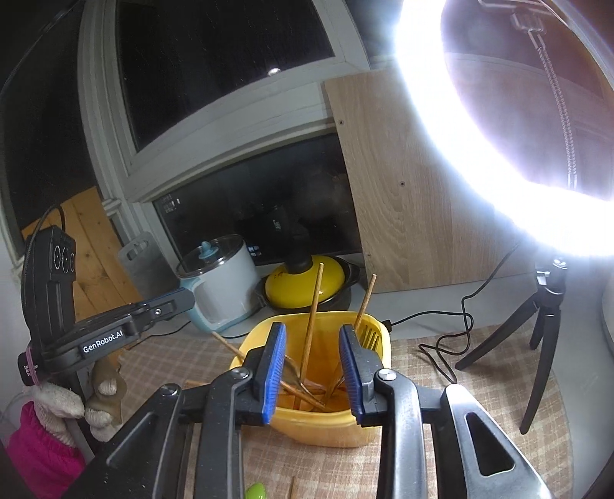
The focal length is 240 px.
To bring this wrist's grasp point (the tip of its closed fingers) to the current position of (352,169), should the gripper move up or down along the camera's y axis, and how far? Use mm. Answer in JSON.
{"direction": "up", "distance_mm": 201}

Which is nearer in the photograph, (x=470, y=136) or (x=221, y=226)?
(x=470, y=136)

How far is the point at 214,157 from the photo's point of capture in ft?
1.46

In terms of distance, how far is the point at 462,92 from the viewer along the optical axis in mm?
251

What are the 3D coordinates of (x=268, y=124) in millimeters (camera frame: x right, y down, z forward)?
(-78, -271, 387)

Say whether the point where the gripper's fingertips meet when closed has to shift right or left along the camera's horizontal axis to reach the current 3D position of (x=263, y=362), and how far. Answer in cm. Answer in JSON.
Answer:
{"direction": "left", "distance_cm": 1.9}

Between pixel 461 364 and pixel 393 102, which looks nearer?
pixel 461 364

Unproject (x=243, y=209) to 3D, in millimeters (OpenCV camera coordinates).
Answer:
(-169, -145, 578)

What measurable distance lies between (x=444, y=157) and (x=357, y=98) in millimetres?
176

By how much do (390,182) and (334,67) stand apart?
239mm

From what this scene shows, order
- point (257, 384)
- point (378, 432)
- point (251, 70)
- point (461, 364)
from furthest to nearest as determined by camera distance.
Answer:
point (251, 70)
point (461, 364)
point (378, 432)
point (257, 384)

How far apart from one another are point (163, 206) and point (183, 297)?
601 mm

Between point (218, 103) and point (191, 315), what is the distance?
1.444ft

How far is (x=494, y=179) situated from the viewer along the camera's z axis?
30.0 cm

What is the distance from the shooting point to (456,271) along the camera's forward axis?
396mm

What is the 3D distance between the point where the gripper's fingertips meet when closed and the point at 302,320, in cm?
12.0

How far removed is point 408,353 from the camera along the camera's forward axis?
12.47 inches

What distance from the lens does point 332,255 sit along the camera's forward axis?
594 millimetres

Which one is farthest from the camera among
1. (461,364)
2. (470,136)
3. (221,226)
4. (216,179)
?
(221,226)

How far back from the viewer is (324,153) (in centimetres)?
46.1

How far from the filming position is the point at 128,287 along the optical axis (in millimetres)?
532

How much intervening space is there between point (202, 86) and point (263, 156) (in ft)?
0.78

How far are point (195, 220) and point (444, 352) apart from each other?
0.68 m

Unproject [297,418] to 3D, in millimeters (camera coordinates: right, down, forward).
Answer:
(-9, 114, 150)

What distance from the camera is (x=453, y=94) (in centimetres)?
25.8

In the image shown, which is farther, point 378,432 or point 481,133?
point 481,133

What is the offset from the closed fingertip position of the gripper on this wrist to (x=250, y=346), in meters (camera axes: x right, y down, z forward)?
(-0.063, 0.048, 0.104)
